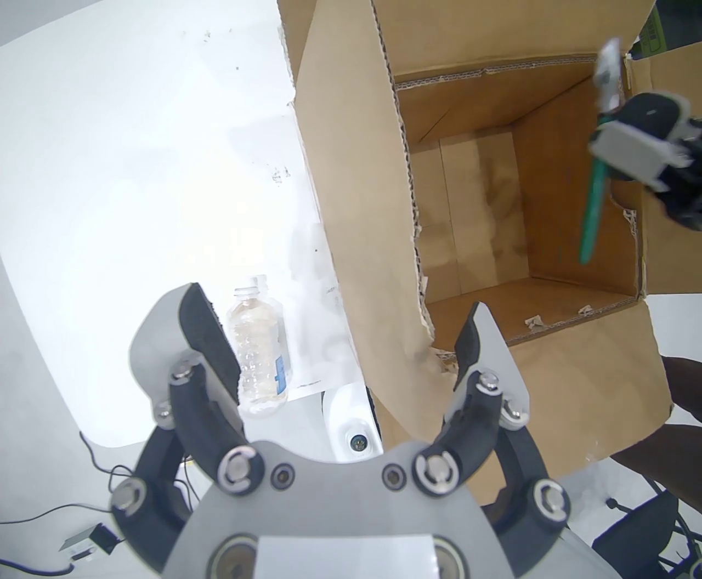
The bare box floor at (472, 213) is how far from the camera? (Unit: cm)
approximately 38 centimeters
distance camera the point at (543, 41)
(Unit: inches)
approximately 8 inches
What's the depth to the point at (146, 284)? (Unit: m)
approximately 0.35 meters
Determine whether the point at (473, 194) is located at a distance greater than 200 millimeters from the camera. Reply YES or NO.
YES
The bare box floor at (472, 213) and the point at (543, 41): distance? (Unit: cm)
approximately 21 centimeters
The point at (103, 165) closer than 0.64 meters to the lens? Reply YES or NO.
YES
